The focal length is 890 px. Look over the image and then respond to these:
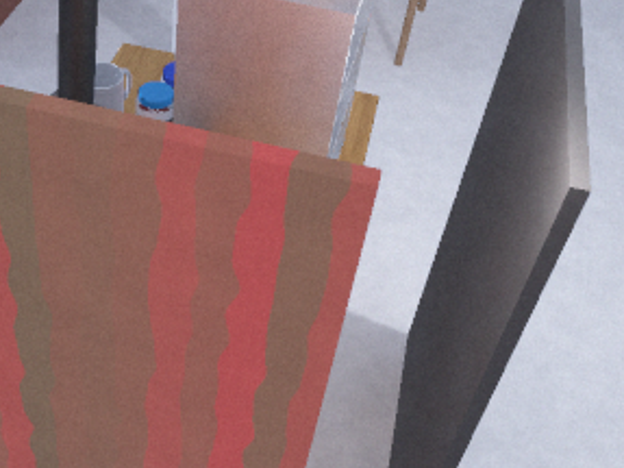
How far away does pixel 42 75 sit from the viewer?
2751 millimetres

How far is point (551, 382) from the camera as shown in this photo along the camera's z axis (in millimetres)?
2195

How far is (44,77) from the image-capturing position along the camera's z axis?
2.745 metres

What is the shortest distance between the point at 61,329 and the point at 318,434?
4.002ft

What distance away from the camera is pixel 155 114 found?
1439 millimetres

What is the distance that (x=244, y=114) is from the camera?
124.2 cm

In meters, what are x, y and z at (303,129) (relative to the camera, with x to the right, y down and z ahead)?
(-0.013, -0.144, 1.239)

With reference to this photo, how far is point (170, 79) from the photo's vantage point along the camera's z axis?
1534 mm

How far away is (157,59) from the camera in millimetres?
1739

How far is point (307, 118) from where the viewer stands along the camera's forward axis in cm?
122.4

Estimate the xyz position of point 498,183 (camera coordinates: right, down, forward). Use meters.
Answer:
(0.272, -0.075, 1.371)

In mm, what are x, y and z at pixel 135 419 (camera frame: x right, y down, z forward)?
(-184, 194, 929)

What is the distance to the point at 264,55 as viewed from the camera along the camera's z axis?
3.834ft
